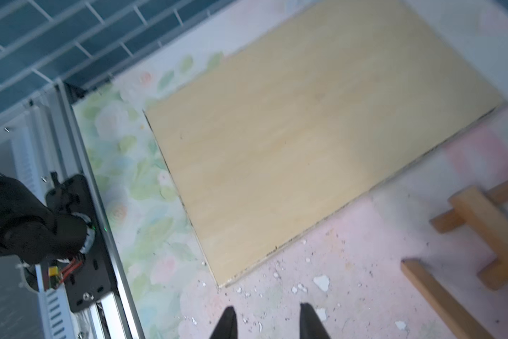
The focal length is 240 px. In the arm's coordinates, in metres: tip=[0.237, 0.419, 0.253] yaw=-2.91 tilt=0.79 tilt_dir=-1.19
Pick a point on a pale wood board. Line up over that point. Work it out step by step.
Pale wood board: at (350, 91)
Where the gripper would land: (289, 277)
Offset right in the image ≈ 0.103 m
Offset up in the image ≈ 0.256 m
Image right, in the arm's axes = (cos(yaw), sin(yaw)) = (cos(-2.91), sin(-2.91)) = (-0.973, -0.230)
Image up, in the arm's axes = (-sin(yaw), cos(yaw)) = (0.230, -0.973)
Move = offset right × image right + offset up × image up = 0.103 × (-0.973, -0.230) + 0.256 × (0.230, -0.973) = (-0.041, -0.273) m
Target = tip + move = (0.237, 0.419) + (-0.041, -0.273) = (0.196, 0.146) m
Length of the move = √((-0.041)² + (-0.273)²) = 0.276 m
Lined up to begin with (within 0.02 m)? 0.276 ≥ 0.02, so no
